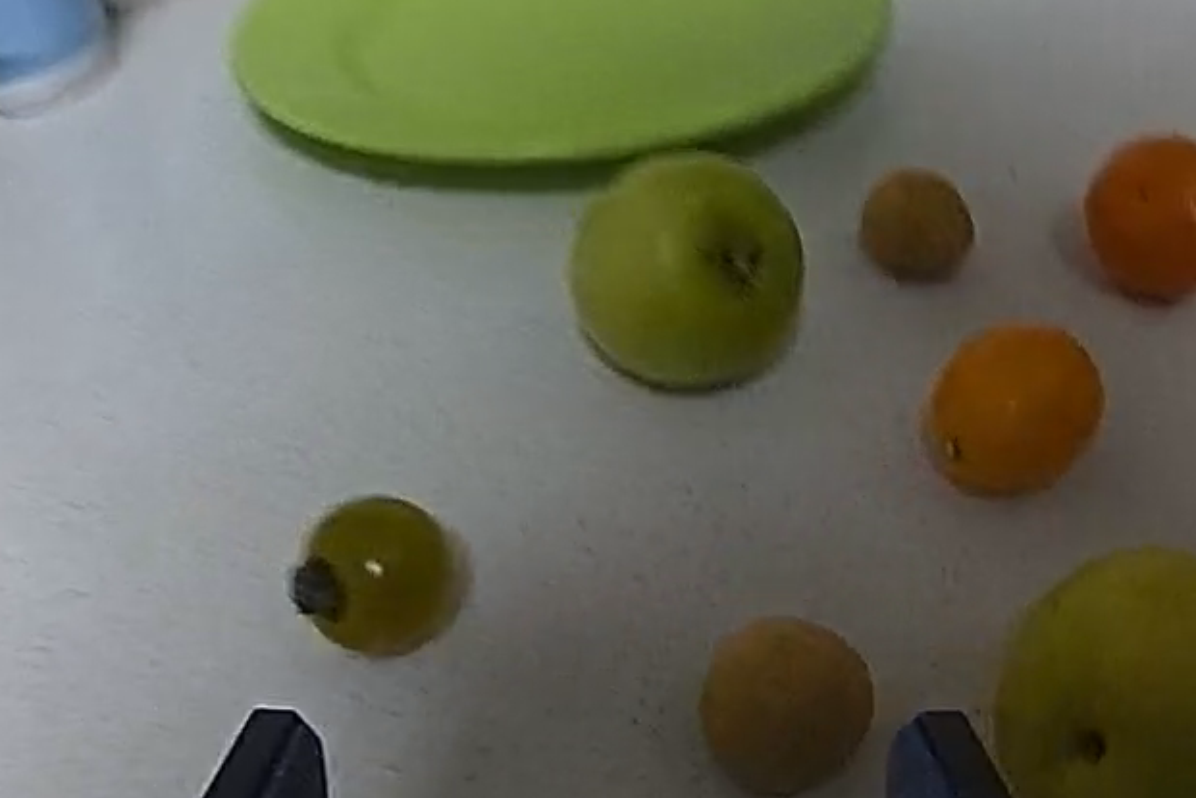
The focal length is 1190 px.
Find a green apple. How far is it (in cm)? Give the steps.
Pixel: (688, 247)
Endpoints: (685, 153), (685, 390)
Apparent size = 390 - 153 = 237 px
True size ≈ 5.0 cm
Distance from the camera = focal length * true size / apparent size = 1190 * 5.0 / 237 = 25.1 cm
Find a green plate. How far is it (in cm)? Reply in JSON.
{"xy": [526, 22], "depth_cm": 40.1}
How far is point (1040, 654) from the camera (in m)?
0.167
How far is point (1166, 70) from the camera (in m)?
0.373
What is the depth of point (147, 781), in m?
0.197
